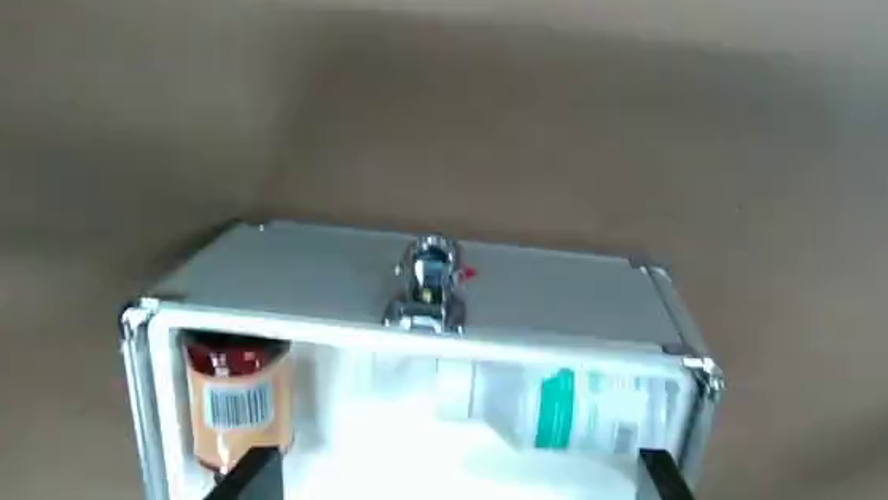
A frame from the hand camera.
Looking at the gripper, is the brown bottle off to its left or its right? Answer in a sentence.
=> To line up with the brown bottle, the gripper must shift left.
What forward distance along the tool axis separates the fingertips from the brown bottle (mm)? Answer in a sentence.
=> Ignoring sideways offset, the brown bottle is ahead of the fingertips along the tool axis by 102 mm.
